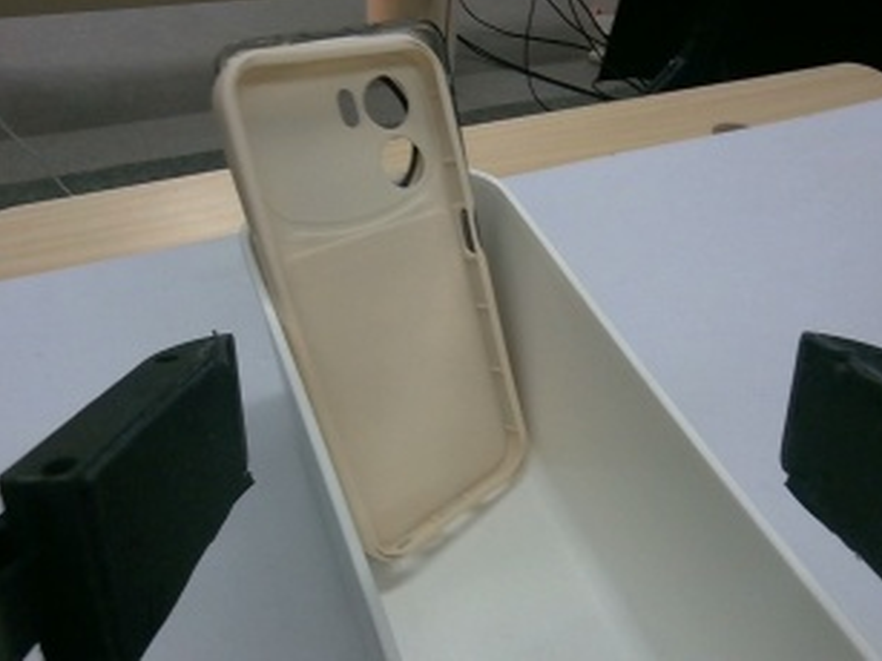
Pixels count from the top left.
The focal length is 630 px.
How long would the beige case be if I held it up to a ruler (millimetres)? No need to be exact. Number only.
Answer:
172
